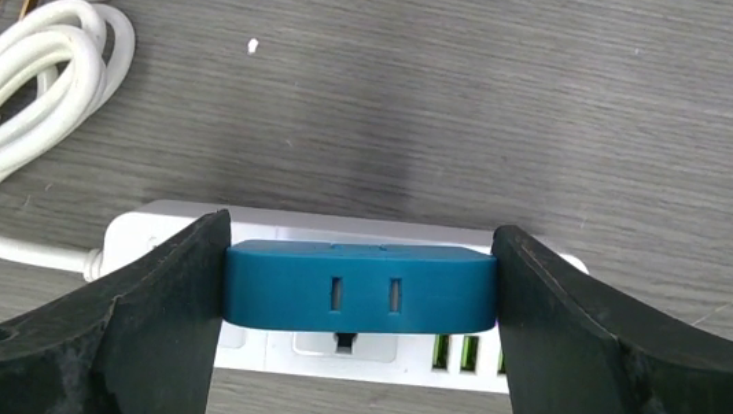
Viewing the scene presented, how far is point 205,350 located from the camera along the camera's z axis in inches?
4.96

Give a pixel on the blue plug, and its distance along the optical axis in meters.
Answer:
[361, 284], 0.124 meters

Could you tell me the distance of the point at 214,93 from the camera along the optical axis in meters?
0.216

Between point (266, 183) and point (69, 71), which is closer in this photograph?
point (69, 71)

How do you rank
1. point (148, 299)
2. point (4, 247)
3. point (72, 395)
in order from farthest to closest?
point (4, 247)
point (148, 299)
point (72, 395)

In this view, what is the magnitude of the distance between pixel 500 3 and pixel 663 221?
0.103 meters

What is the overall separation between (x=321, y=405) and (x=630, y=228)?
13.5cm

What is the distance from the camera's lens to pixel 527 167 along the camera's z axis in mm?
220

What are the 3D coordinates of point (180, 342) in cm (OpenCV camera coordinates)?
(-3.4, 2.4, 11.0)

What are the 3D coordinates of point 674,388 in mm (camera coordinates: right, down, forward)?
(32, 19, 61)

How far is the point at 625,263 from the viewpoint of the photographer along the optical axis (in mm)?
225

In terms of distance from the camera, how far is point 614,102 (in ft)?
0.710

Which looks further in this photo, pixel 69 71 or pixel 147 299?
pixel 69 71

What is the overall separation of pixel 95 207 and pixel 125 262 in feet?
0.134

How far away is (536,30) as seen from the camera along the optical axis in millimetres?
213

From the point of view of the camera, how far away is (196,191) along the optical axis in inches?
8.68

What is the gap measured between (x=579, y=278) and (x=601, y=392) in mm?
29

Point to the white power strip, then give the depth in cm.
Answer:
(394, 354), 19.8 cm

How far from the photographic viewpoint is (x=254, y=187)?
0.220 metres
